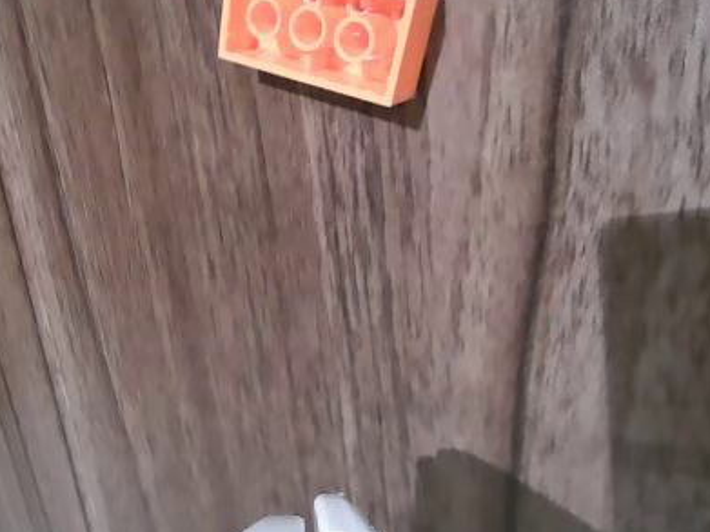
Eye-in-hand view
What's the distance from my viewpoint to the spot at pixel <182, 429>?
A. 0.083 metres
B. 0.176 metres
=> B.
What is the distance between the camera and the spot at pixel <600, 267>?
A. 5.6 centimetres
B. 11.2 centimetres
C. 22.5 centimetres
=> B.
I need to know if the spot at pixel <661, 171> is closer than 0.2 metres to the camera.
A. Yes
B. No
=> A.
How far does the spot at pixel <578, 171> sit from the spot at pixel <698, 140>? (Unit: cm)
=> 1.6 centimetres
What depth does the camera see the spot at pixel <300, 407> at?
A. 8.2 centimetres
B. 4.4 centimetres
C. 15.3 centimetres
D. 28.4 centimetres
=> C.
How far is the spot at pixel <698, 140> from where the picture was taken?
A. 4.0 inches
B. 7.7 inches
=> A.
